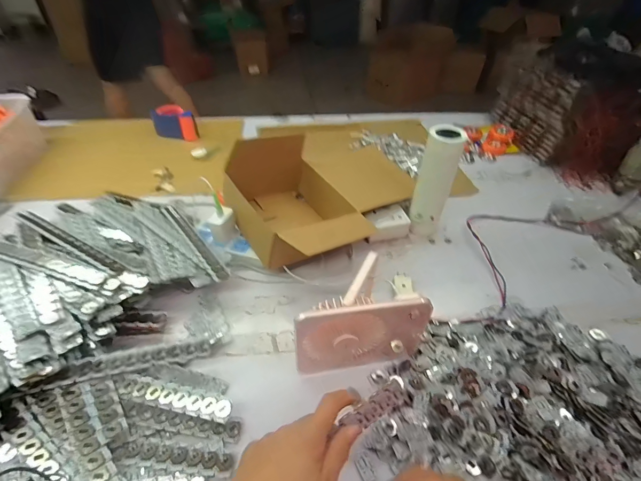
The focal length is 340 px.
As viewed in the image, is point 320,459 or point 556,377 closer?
point 320,459

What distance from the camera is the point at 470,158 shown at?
0.956m

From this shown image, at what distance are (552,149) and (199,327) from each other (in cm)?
99.9

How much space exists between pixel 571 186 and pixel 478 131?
12.09 inches

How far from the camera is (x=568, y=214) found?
75.8 cm

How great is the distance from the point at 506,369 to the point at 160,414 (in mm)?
461

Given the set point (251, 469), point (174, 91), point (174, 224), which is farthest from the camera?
point (174, 91)

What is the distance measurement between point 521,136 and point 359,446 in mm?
991

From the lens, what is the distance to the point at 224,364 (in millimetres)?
487

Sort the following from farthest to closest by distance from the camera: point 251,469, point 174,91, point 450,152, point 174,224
point 174,91 → point 174,224 → point 450,152 → point 251,469

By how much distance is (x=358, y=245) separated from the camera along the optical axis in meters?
0.681

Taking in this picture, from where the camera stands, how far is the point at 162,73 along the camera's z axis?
214.4cm

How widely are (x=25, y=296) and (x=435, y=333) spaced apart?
589 mm

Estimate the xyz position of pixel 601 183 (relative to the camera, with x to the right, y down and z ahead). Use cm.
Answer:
(72.7, -14.8, 87.2)

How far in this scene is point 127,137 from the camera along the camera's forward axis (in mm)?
1012

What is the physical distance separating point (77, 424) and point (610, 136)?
120.8 centimetres

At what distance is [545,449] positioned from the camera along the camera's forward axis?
395 mm

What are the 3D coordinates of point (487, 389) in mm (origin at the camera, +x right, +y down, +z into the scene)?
(221, 196, 445)

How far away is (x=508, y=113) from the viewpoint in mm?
1046

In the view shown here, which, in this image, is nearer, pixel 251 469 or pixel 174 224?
pixel 251 469

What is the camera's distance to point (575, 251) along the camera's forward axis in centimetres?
66.4

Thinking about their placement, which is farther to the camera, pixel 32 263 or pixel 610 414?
pixel 32 263

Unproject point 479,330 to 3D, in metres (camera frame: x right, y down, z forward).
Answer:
(0.252, 0.142, 0.534)
